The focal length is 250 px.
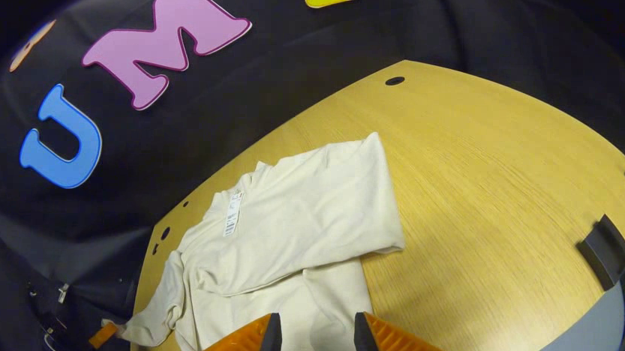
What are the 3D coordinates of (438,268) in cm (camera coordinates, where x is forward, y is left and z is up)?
(20.9, -13.4, -10.4)

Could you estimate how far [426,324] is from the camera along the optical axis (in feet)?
0.554

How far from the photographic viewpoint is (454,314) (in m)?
0.162

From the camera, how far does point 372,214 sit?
0.885 feet

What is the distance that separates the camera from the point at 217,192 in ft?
2.133

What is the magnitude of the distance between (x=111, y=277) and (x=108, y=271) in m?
0.037

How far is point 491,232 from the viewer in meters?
0.201

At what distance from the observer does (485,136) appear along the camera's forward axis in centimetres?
29.9

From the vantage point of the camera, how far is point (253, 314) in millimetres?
271

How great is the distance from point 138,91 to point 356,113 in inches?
22.16

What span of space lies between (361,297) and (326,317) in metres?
0.045

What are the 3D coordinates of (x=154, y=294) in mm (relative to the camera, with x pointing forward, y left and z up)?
(461, 426, -337)

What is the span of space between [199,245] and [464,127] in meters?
0.605

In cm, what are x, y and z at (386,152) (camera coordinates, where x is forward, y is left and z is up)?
(39.5, -12.4, 4.7)

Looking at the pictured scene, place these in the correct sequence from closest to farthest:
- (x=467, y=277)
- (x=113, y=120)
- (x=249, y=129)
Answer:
(x=467, y=277) → (x=113, y=120) → (x=249, y=129)

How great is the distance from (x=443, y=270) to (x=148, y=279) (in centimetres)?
77.9

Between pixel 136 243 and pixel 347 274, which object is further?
pixel 136 243

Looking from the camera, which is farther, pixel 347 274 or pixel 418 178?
pixel 418 178

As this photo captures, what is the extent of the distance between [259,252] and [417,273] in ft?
0.786

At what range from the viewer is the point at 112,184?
22.80 inches

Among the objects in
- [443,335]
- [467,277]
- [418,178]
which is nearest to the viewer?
[443,335]

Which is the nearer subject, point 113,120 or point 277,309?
point 277,309

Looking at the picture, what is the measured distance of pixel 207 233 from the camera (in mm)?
508
